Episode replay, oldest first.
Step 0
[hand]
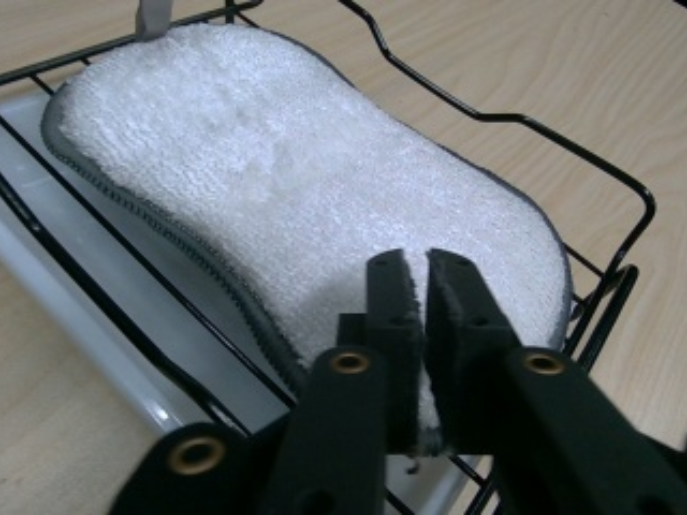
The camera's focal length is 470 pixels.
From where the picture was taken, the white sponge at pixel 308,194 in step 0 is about 5.2 in away.
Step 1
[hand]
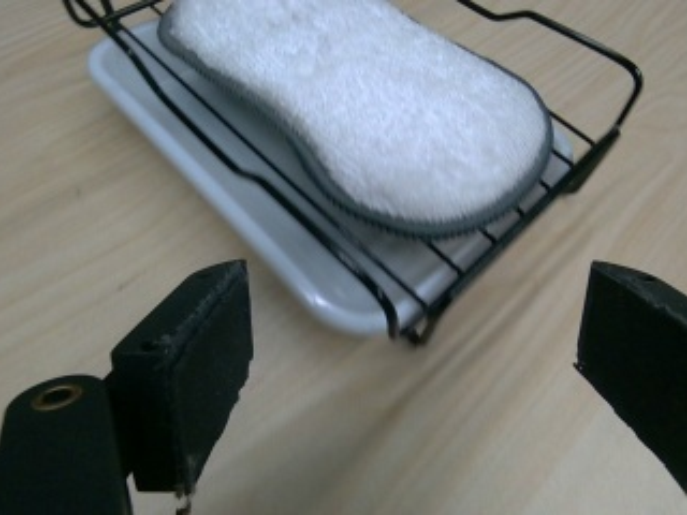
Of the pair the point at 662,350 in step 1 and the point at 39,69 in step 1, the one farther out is the point at 39,69 in step 1.
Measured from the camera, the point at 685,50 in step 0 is 14.1 in away.
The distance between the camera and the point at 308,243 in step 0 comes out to 4.3 in.
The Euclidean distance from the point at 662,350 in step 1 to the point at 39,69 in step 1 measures 11.4 in.
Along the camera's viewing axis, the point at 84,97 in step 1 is 9.3 in out.
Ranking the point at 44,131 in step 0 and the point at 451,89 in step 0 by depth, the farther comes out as the point at 451,89 in step 0.
